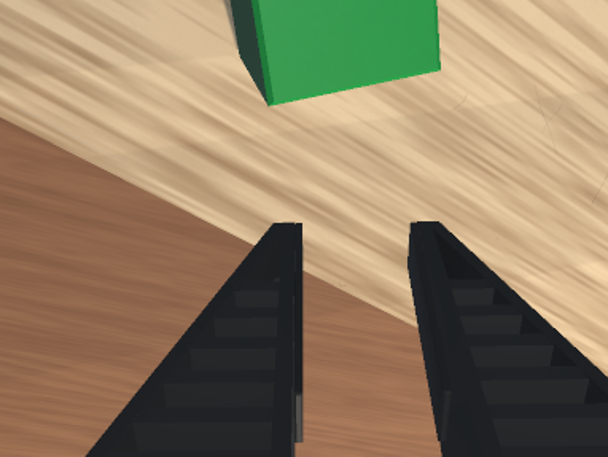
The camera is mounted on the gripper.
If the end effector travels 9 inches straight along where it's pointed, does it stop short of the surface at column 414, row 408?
no
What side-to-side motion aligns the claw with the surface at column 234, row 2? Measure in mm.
left: 23 millimeters
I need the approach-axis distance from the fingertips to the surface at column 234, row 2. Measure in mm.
113 millimeters
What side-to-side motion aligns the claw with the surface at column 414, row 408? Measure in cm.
right: 3.1 centimeters
